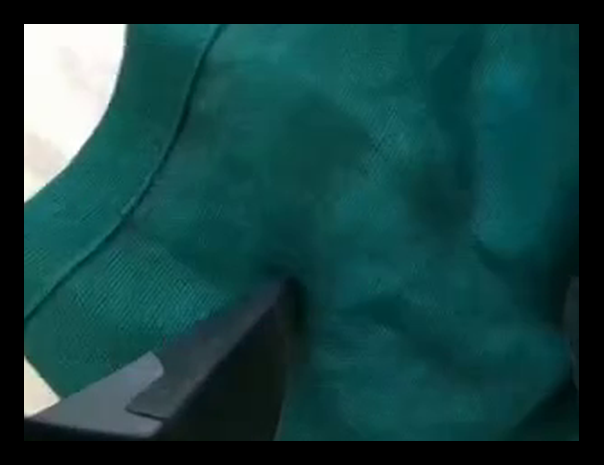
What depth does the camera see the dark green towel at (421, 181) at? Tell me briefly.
About 11.0 cm.
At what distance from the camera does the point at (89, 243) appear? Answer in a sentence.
It's about 12.3 cm away.
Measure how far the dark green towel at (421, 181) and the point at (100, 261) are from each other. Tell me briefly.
Best guess: 6.5 cm.
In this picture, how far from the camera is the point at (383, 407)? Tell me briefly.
Around 11.8 cm.
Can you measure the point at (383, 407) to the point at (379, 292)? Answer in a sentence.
I'd say 2.4 cm.
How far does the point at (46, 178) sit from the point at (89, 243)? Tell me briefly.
approx 2.9 cm
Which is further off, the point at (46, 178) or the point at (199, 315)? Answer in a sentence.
The point at (46, 178) is farther.
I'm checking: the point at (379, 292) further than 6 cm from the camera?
Yes
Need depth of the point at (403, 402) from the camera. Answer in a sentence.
The depth is 11.7 cm.
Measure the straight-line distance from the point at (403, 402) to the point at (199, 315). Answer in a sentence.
They're about 4.4 cm apart.
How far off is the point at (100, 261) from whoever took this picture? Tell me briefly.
Depth: 12.3 cm.
